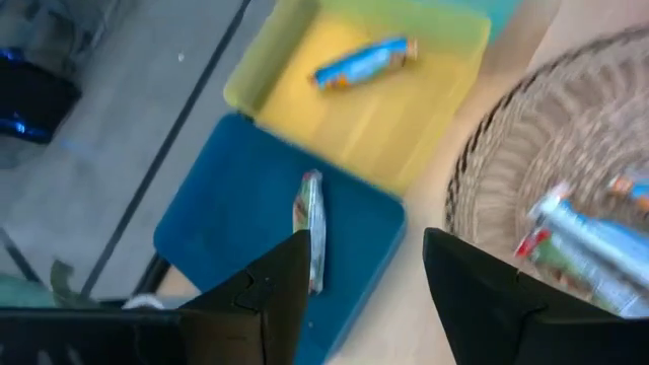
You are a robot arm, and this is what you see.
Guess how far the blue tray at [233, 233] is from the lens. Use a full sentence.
The blue tray at [233, 233] appears at a camera distance of 42 cm.

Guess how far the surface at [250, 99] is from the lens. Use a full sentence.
The surface at [250, 99] appears at a camera distance of 44 cm.

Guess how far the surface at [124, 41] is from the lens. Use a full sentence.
The surface at [124, 41] appears at a camera distance of 218 cm.

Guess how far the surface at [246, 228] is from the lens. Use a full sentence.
The surface at [246, 228] appears at a camera distance of 41 cm.

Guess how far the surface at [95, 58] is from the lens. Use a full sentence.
The surface at [95, 58] appears at a camera distance of 226 cm.

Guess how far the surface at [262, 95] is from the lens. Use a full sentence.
The surface at [262, 95] appears at a camera distance of 45 cm.

